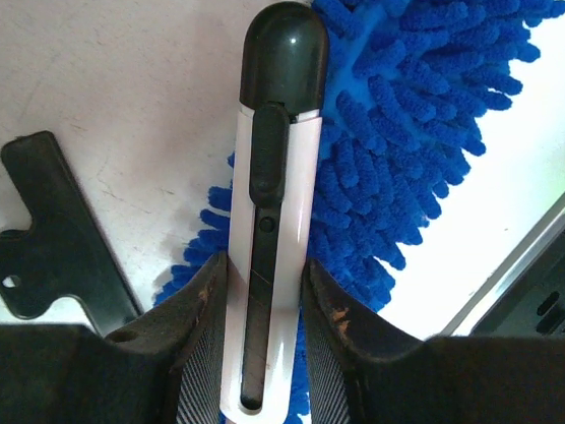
Prompt: Which is nearer to the camera, would you say: the surface at (478, 27) or the surface at (546, 69)?
Response: surface at (478, 27)

Prompt: Estimate depth: the surface at (404, 312). Report lengths in centimeters. Digits only.
Response: 21.5

Prompt: Give the 3D distance separating the surface at (15, 87) and the surface at (293, 386). Report lengths in centimeters. Digits only.
Response: 17.0

Prompt: How far away does the surface at (522, 226) sit from the point where this was shot, in centimeters? Digits only.
Response: 21.6

Prompt: The surface at (15, 87) is how far from the camera, in centimeters? Digits only.
Response: 15.8

